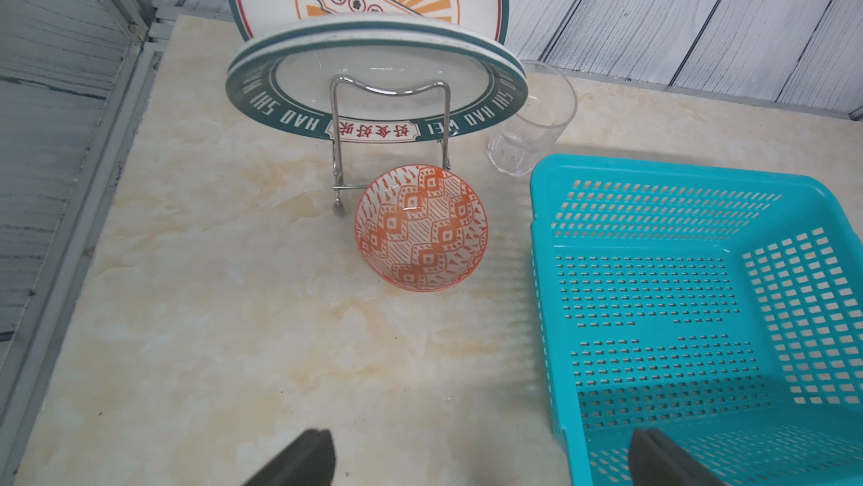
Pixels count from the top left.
The Euclidean distance from the gripper fingertips to the patterned bowl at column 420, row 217 is 25.4cm.
To be in line with the teal basket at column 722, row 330, the fingertips should slide 28.9cm to the right.
The along-axis distance from the fingertips to the teal basket works out to 23.4cm.
